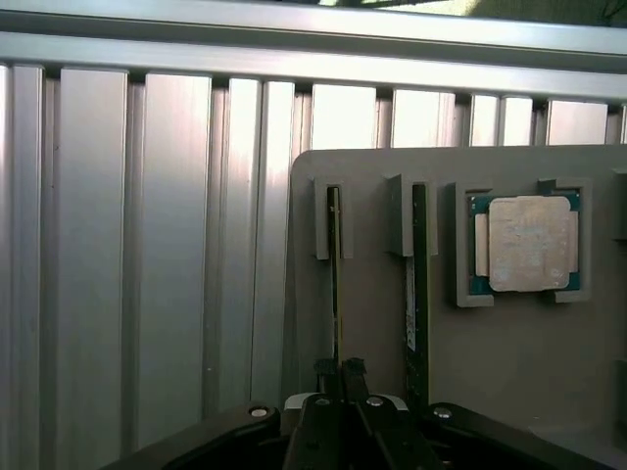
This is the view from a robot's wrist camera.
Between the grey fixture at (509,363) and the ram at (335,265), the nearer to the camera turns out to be the ram.
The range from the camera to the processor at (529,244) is 175 mm.
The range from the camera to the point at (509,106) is 193 mm.
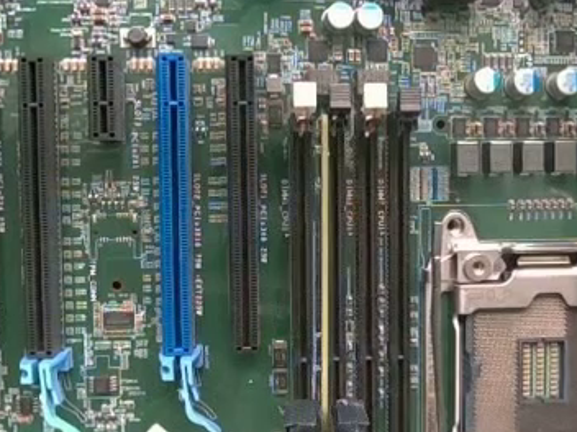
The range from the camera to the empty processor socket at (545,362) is 210 mm.
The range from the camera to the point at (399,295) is 205 mm.
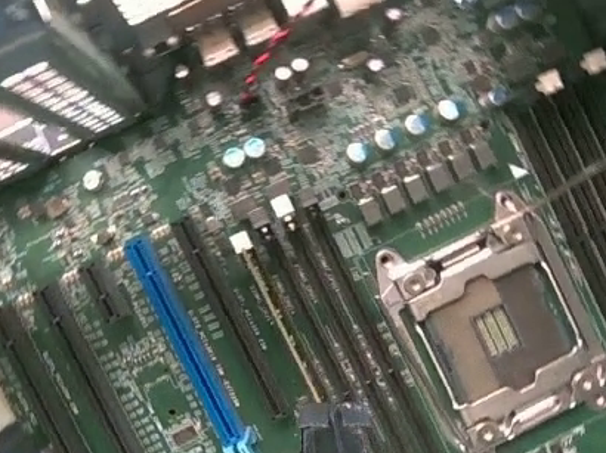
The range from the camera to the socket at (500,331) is 244 mm.
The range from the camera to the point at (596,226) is 242 mm.
